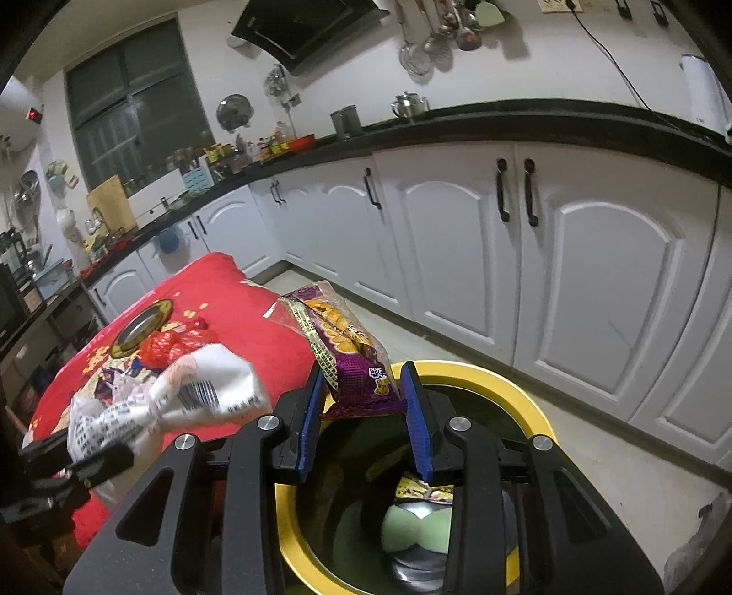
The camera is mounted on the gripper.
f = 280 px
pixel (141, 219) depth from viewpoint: 159.4 cm
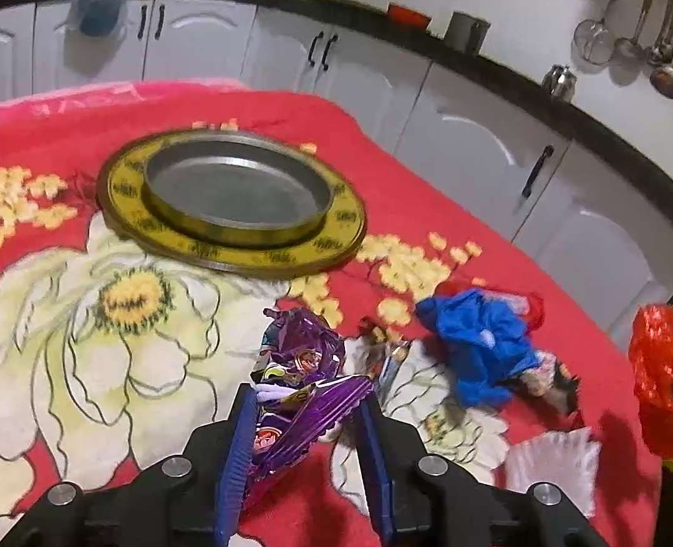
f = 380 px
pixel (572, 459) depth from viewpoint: 13.1 cm
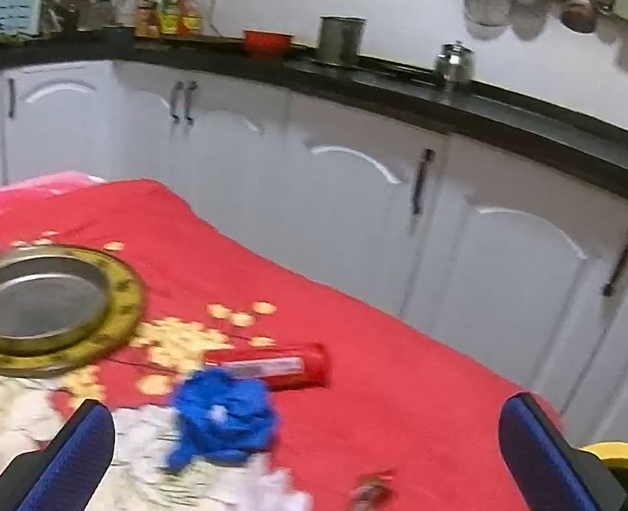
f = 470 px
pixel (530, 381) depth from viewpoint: 82.3 cm
